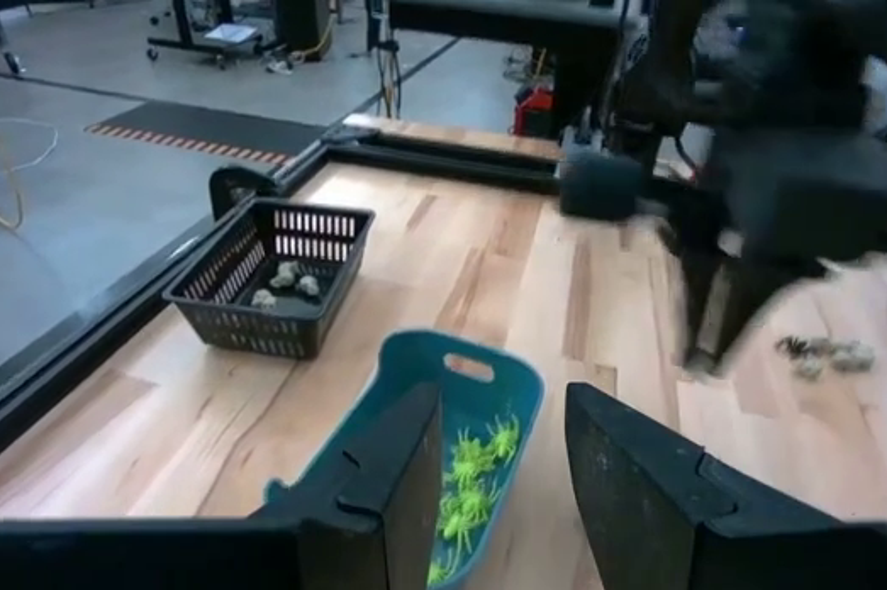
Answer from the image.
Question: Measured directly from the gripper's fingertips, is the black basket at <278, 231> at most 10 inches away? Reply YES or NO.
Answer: NO

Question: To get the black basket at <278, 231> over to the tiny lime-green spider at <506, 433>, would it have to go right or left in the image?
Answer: right

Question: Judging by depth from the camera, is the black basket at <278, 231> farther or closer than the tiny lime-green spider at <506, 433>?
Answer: farther

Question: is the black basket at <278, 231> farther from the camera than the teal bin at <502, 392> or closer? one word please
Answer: farther

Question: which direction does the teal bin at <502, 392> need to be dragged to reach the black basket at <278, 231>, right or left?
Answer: left

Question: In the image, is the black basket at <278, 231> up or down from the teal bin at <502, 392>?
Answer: up

